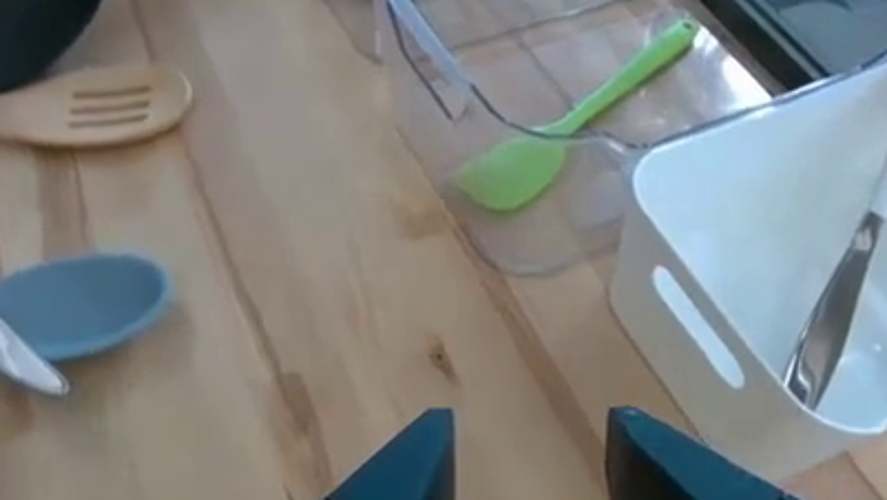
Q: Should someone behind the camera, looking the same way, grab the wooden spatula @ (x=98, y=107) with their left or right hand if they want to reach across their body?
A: right
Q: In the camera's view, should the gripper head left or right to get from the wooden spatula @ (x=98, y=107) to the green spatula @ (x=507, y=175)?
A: right
